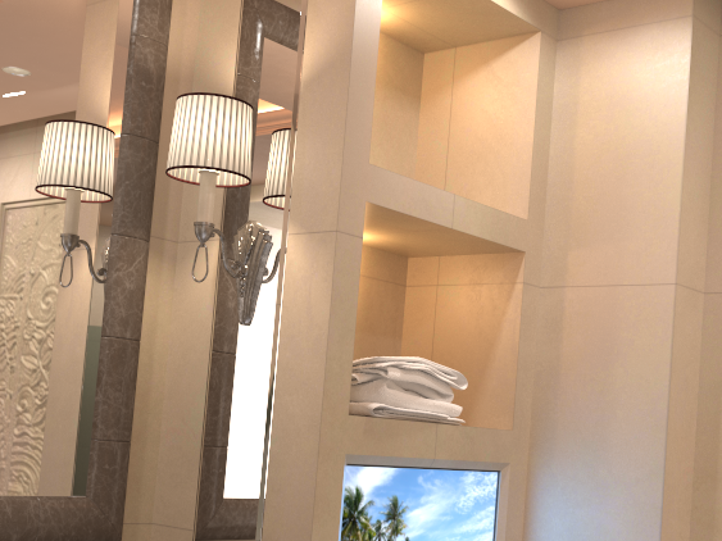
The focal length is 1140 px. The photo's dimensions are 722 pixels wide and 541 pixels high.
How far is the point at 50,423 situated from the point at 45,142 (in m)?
0.57

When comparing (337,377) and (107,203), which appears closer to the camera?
(337,377)

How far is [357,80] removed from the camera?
2366 millimetres

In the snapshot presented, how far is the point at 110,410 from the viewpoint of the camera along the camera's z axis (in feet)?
7.96

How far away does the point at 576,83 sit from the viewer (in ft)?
9.49

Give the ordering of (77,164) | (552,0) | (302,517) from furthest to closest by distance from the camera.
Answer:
(552,0) > (77,164) > (302,517)

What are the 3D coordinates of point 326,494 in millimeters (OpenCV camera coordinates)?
(-69, 448, 2254)

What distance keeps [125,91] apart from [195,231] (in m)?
0.39

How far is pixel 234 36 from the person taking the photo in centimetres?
261

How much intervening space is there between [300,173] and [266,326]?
326mm

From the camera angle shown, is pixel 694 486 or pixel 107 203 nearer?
pixel 107 203

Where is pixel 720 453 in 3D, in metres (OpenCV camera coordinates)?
(0.85, 0.43, 2.63)

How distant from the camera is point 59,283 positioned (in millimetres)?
2369

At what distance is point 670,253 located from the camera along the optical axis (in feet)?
8.66

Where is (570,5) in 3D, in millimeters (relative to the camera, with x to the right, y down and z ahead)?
(533, -671, 2932)

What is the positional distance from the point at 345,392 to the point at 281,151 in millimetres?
535

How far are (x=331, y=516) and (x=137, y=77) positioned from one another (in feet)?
3.40

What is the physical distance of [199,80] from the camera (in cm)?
267

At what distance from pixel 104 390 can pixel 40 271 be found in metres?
0.29

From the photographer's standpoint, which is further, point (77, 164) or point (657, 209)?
point (657, 209)

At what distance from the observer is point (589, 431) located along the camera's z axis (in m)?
2.70

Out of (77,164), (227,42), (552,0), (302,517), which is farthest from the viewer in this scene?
(552,0)

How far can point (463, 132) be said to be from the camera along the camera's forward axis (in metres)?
3.01
